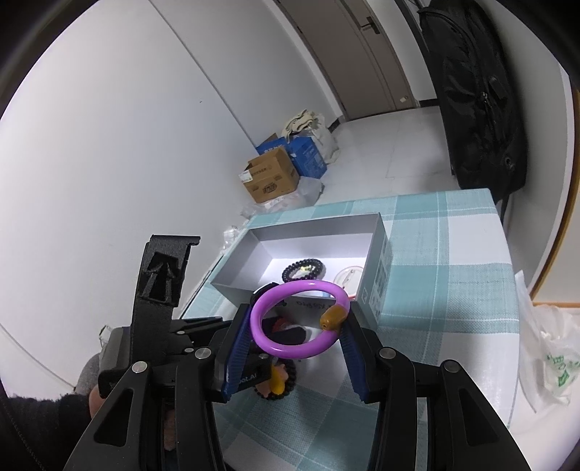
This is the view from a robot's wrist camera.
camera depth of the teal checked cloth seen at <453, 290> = 16.5 cm.
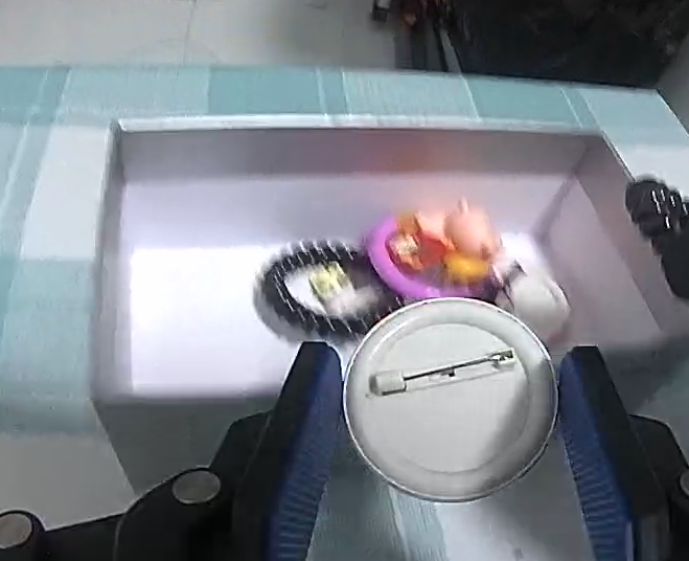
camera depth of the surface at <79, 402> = 20.0 cm.
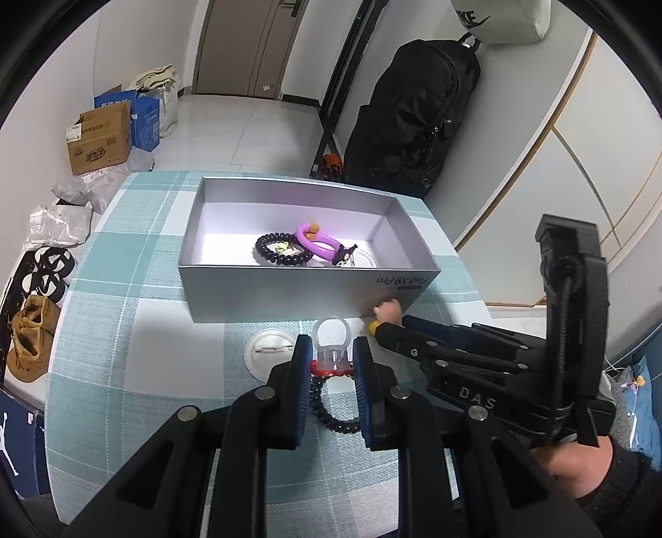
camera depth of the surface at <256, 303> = 16.3 cm.
